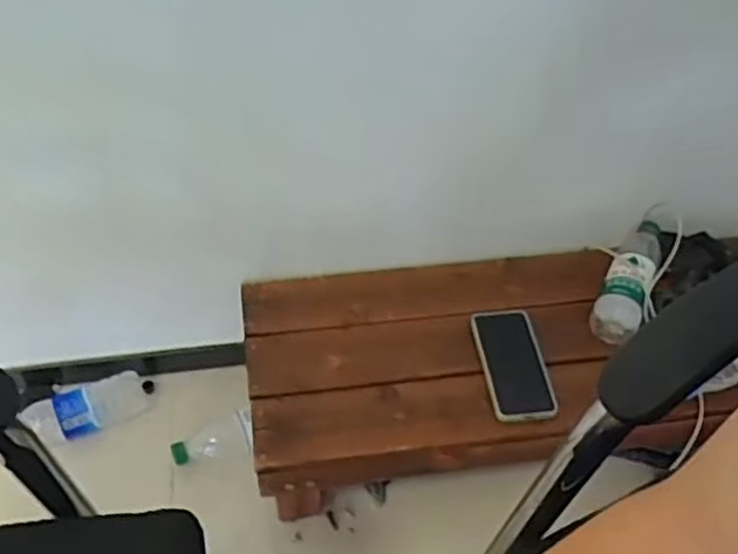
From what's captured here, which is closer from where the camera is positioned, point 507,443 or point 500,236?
point 507,443

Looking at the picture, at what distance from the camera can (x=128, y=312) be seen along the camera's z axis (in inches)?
41.92

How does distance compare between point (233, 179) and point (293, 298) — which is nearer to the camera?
point (233, 179)

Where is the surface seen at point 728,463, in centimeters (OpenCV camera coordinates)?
(15.2, 7.9, 30.9)

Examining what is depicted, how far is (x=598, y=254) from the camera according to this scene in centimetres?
109.9

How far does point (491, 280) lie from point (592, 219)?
0.167 m

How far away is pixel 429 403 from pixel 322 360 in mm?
151

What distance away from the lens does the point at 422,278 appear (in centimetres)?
106.7

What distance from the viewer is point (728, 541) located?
30.1 cm

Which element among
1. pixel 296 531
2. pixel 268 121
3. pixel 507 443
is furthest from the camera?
pixel 296 531

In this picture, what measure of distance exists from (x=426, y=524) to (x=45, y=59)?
0.745m

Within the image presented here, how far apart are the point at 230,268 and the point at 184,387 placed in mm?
215

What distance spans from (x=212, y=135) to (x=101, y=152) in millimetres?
144

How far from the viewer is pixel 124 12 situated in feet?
2.306

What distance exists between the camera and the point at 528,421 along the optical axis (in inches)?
35.40

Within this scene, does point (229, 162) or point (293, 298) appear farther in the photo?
point (293, 298)

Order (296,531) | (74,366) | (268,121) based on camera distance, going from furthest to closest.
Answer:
1. (74,366)
2. (296,531)
3. (268,121)

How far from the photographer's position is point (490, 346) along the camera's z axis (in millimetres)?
1127

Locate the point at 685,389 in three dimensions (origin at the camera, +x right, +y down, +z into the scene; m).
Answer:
(0.176, 0.063, 0.407)

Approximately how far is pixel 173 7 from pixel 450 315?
0.539 m

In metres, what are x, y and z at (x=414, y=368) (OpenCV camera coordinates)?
(0.058, 0.118, 0.948)

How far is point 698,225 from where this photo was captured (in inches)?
43.44

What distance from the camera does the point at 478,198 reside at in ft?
3.121
